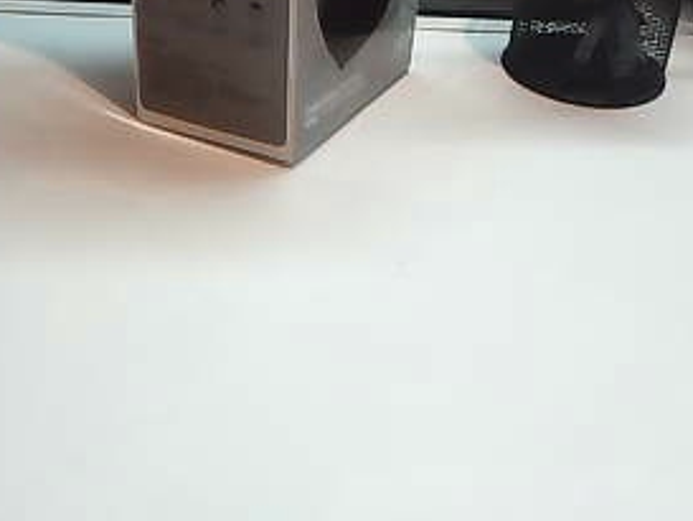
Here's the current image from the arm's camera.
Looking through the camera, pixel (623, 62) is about 0.554 m away.
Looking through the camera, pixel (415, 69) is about 0.575 m away.
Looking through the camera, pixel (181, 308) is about 0.402 m away.
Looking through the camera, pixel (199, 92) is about 0.484 m away.
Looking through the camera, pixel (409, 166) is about 0.495 m away.
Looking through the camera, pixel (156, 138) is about 0.498 m away.
